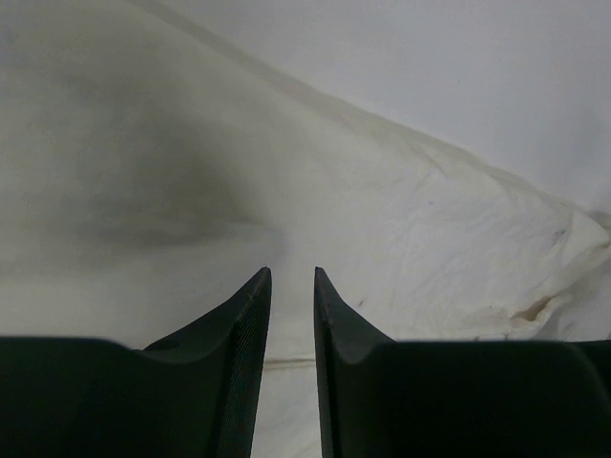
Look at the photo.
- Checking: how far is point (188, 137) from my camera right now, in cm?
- 13.5 cm.
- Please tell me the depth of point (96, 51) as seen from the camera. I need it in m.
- 0.111 m.
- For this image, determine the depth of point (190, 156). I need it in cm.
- 13.9 cm.
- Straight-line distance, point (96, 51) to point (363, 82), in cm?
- 10.3 cm.
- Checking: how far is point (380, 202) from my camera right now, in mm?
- 200 mm.
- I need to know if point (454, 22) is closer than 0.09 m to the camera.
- No.
